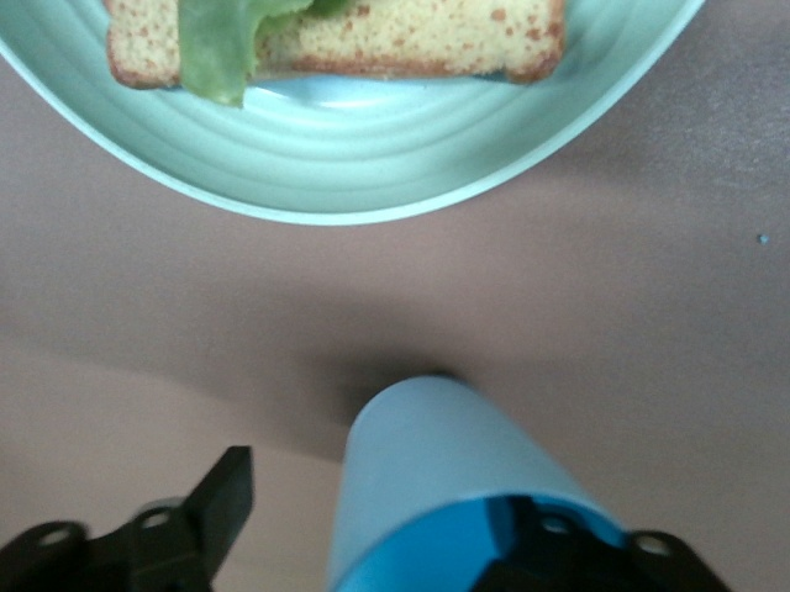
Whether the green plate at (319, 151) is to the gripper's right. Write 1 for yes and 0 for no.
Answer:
0
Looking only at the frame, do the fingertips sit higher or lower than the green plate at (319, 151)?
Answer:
lower
